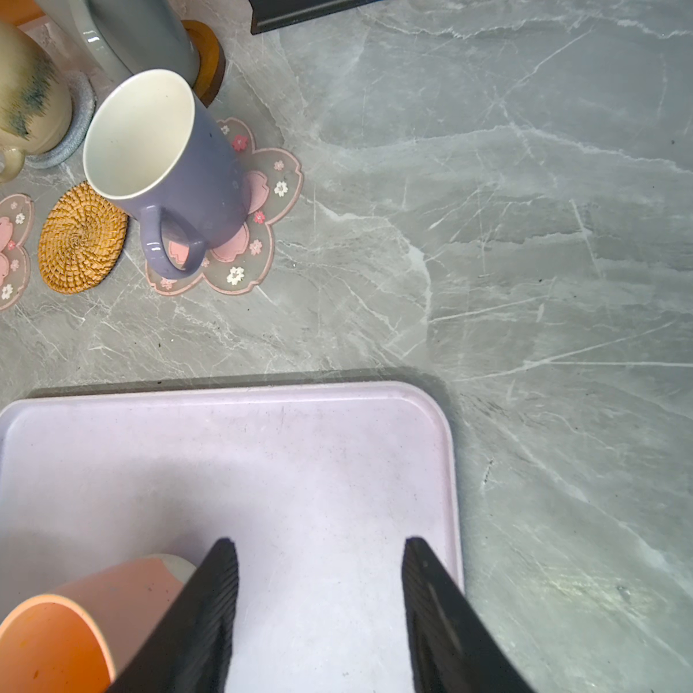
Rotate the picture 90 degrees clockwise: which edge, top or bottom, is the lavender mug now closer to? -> top
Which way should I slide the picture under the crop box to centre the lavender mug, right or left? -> right
